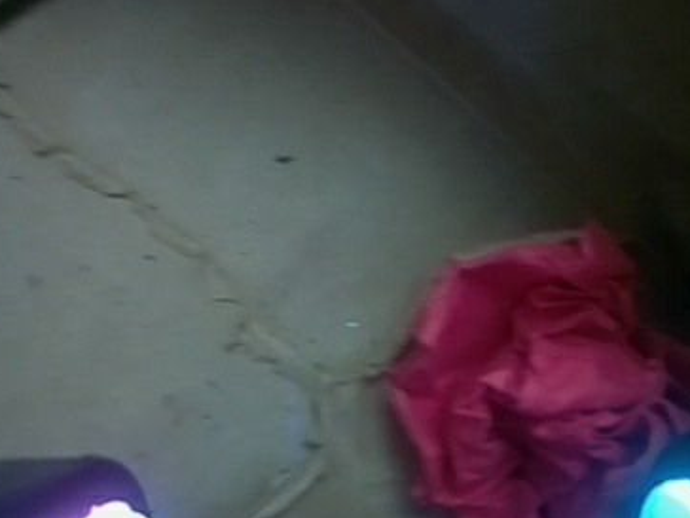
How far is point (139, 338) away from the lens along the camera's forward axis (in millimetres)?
119

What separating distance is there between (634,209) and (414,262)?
0.163ft

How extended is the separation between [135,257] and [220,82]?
4.0cm

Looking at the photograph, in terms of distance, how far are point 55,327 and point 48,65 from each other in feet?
0.17

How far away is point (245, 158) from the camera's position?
12.9 cm

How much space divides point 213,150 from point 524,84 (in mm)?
67

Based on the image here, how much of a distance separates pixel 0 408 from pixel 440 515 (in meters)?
0.09

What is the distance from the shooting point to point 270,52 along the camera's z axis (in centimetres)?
13.3

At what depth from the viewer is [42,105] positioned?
0.394 ft

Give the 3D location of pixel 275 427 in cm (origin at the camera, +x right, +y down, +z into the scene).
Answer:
(-1.4, 3.3, 12.3)

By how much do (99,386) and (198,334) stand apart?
0.066 ft

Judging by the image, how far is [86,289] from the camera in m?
0.12

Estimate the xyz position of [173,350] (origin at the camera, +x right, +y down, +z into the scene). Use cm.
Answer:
(-3.3, 1.7, 12.1)

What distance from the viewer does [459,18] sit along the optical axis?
0.13 metres

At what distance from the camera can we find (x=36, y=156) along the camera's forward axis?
0.12 m

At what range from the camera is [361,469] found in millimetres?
126

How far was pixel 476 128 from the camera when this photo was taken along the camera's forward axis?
139 mm

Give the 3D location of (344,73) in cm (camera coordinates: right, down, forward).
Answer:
(0.0, -4.0, 13.6)
